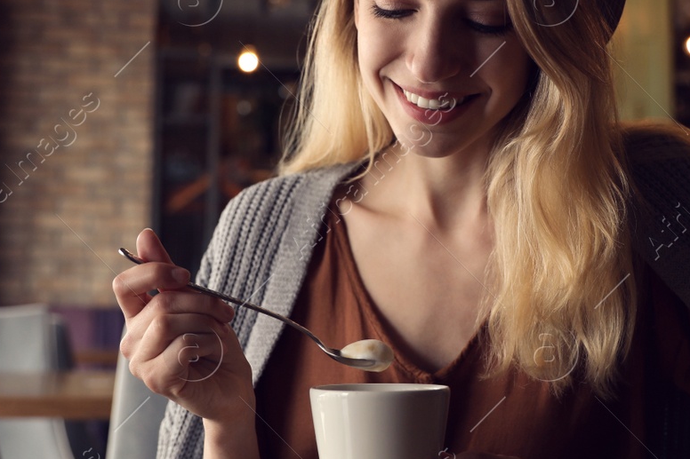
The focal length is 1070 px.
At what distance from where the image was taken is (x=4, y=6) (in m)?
5.81

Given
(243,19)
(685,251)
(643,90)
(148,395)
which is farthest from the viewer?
(243,19)

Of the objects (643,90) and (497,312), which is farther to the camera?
(643,90)

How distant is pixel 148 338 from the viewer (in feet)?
2.60

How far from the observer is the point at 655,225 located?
1.06 metres

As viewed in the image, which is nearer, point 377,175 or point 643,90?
point 377,175

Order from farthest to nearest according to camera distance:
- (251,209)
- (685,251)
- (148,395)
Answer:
1. (148,395)
2. (251,209)
3. (685,251)

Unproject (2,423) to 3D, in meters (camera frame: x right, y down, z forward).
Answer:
(-0.95, 0.53, 3.03)

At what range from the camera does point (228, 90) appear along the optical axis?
24.0 ft

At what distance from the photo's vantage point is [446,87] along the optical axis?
3.30ft

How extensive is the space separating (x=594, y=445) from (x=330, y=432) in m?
0.46

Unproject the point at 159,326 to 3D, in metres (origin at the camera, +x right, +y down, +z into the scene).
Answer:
(-0.13, 0.07, 0.79)

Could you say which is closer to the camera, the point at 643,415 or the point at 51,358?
the point at 643,415

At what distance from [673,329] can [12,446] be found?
240 cm

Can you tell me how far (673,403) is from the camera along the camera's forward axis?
1.10m

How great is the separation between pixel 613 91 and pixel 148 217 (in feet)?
16.3

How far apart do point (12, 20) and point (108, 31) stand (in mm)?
507

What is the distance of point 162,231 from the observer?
6891 mm

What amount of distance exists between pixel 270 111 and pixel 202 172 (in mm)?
632

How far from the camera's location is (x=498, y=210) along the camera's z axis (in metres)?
1.14

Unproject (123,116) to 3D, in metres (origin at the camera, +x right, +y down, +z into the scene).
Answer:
(-1.20, -0.62, 5.84)

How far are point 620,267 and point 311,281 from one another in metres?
0.33

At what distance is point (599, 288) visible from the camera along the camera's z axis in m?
1.04
